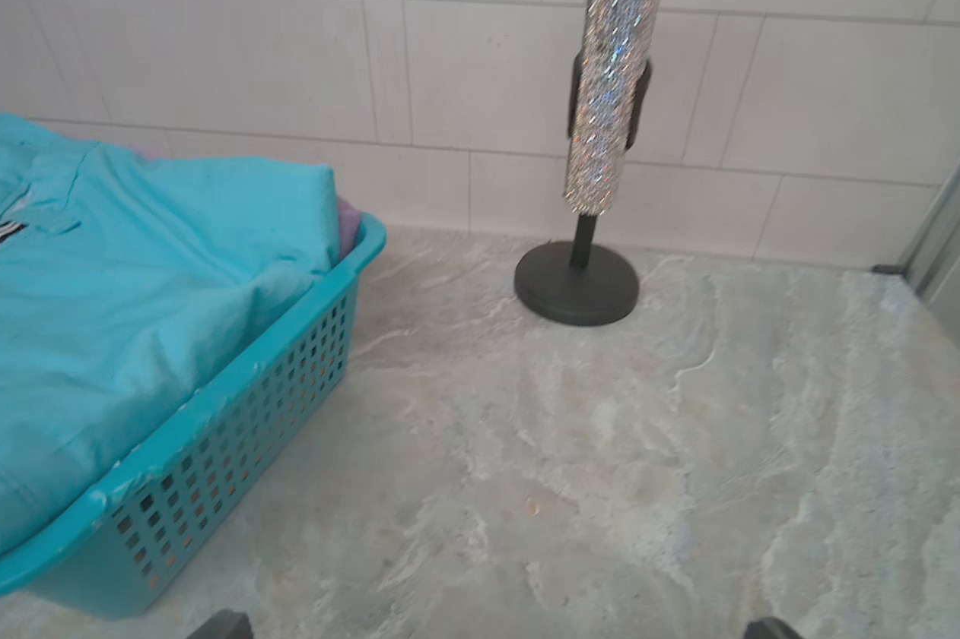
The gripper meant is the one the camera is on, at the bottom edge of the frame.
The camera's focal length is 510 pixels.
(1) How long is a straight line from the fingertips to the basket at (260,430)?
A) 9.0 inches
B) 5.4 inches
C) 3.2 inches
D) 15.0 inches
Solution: A)
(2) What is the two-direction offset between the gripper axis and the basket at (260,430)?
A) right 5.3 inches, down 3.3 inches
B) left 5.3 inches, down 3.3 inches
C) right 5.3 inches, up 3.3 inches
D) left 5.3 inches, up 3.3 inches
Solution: B)
